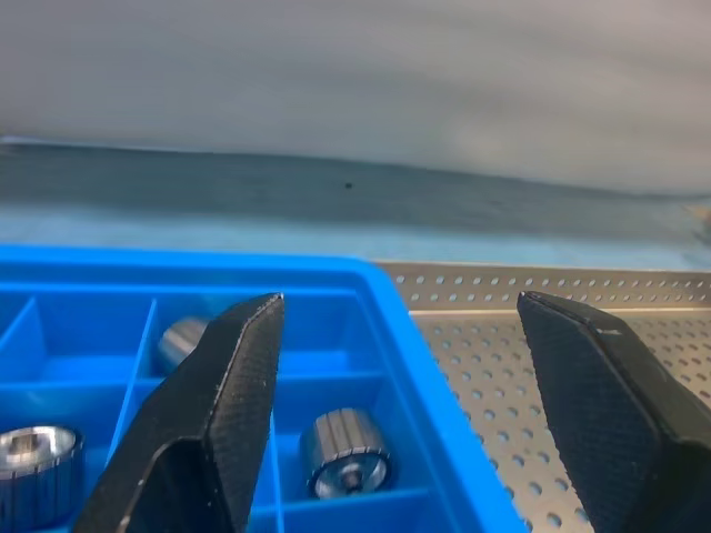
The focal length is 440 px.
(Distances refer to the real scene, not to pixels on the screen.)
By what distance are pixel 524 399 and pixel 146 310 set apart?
21.3 centimetres

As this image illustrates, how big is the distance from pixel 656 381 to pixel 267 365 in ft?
0.218

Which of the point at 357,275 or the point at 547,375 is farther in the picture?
the point at 357,275

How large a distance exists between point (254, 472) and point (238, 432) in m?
0.012

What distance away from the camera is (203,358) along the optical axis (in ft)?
0.234

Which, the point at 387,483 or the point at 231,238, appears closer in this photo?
the point at 387,483

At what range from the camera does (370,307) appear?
21.4 centimetres

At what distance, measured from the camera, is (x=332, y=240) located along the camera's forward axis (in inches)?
15.43

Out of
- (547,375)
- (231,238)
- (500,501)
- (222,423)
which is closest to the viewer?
(222,423)

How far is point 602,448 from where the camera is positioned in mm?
69

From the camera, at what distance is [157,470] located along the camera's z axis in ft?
0.182

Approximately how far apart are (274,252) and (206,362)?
291 mm

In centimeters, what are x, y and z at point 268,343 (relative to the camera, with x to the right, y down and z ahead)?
(-1.8, 1.5, 8.9)

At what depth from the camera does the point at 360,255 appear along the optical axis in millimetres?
377

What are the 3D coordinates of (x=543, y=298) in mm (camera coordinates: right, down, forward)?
(40, 6, 93)

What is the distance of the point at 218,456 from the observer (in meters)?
0.061

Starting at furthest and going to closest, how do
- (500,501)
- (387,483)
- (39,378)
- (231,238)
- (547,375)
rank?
(231,238) → (39,378) → (387,483) → (500,501) → (547,375)

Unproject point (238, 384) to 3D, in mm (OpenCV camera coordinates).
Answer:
(-19, 18, 70)

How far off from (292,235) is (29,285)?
215mm

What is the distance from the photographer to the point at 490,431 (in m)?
0.227

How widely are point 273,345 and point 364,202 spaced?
396 mm

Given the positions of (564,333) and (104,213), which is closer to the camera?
(564,333)

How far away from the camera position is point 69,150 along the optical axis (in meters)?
0.483
